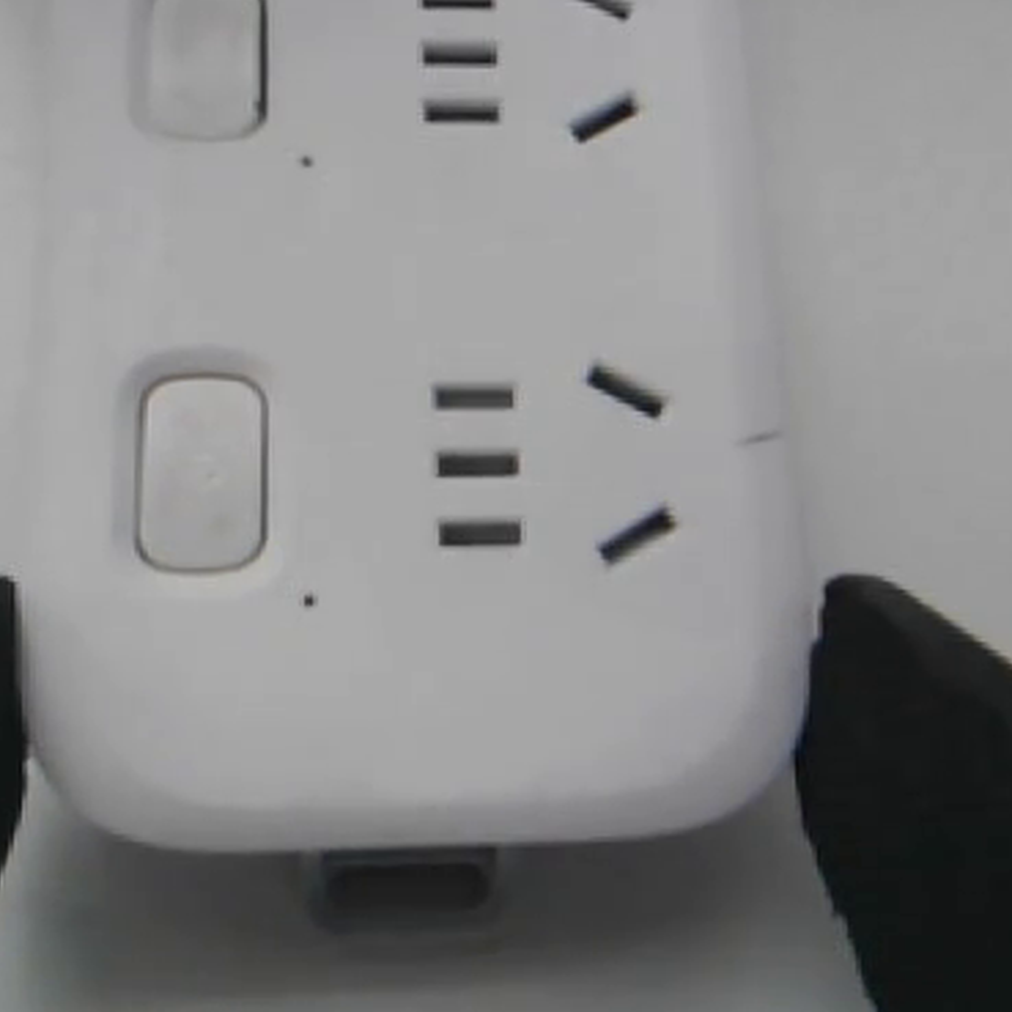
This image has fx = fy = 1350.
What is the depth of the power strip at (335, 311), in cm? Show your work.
Real size ≈ 6.9 cm
Edges: (47, 311), (766, 311)
Apparent size = 766 - 47 = 719 px
Depth = focal length * real size / apparent size = 1350 * 6.9 / 719 = 13.0 cm
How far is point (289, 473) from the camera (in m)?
0.123
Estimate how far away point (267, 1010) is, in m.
0.137
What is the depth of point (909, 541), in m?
0.158
